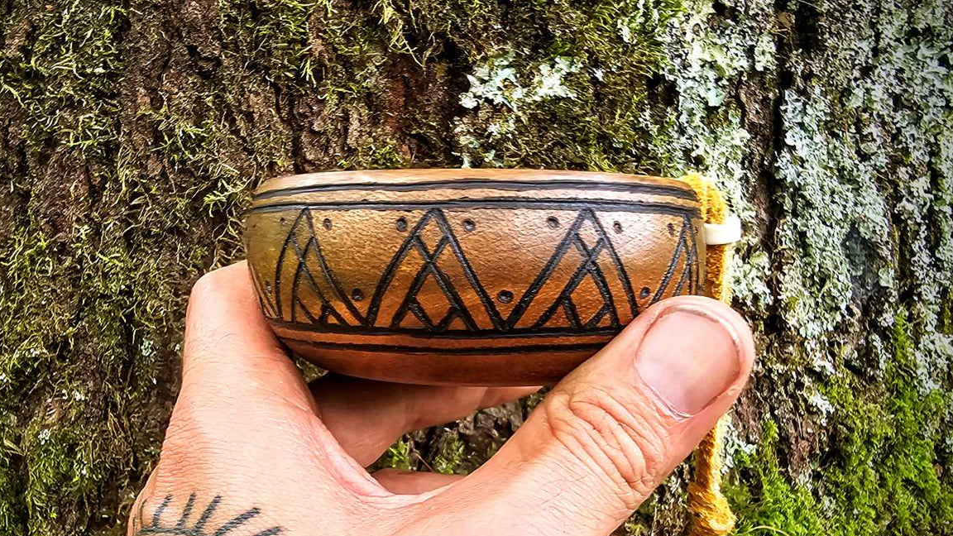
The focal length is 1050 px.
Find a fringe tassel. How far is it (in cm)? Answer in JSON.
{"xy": [707, 490], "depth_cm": 24.9}
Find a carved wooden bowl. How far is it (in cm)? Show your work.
Pixel: (466, 269)
Edges: (255, 276), (703, 258)
Size in pixels = √((703 − 255)² + (276 − 258)²) = 448 px
Actual size ≈ 8.4 cm
Depth = focal length × actual size ÷ size in pixels = 1050 × 8.4 ÷ 448 = 19.7 cm
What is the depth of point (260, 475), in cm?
21.8
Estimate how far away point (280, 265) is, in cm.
20.9
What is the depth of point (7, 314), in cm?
27.8
